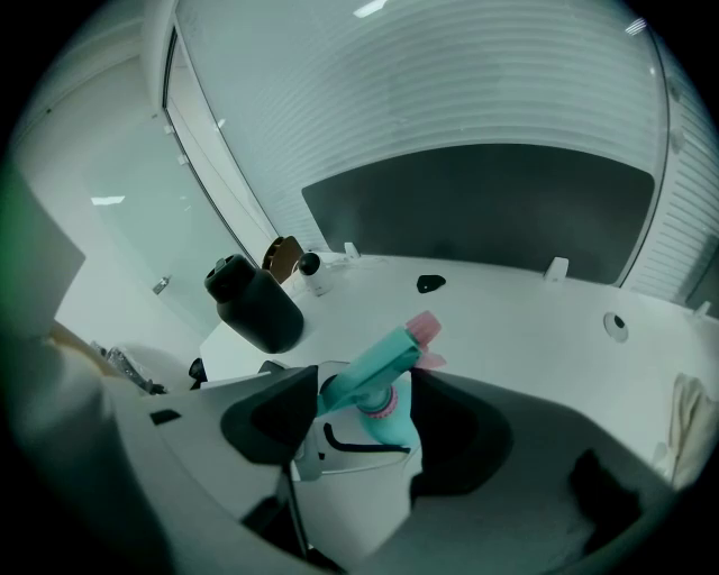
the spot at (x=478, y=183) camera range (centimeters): 22.6
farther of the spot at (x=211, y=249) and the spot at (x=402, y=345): spot at (x=211, y=249)
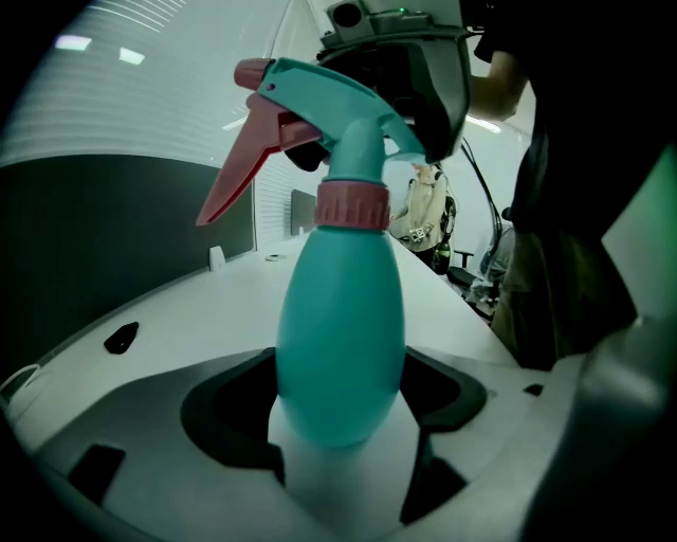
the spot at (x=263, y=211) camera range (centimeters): 54.7
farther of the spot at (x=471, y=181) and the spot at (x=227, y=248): spot at (x=471, y=181)
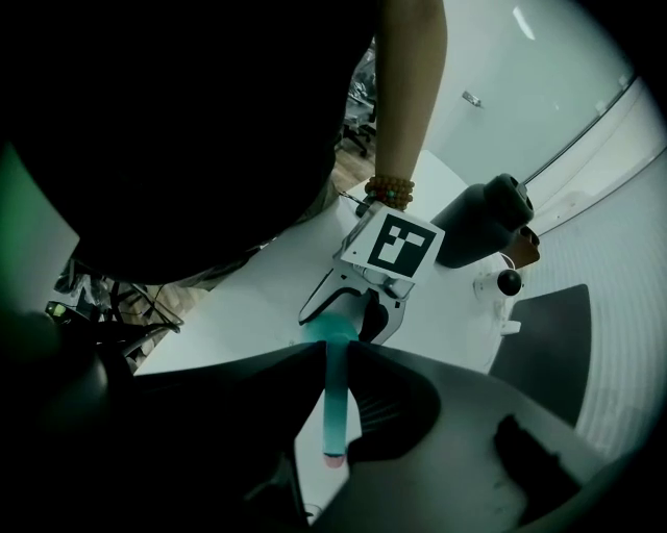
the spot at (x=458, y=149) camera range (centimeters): 98.0
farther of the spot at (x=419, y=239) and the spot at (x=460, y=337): spot at (x=460, y=337)
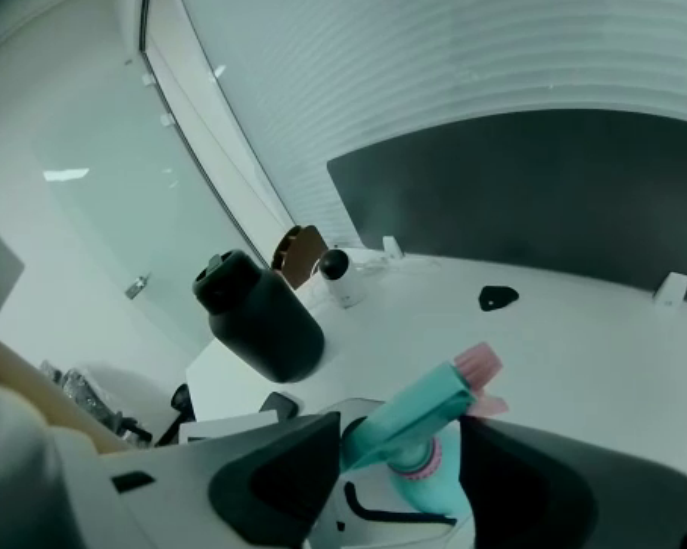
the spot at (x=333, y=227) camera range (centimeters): 70.8
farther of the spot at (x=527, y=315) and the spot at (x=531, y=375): spot at (x=527, y=315)
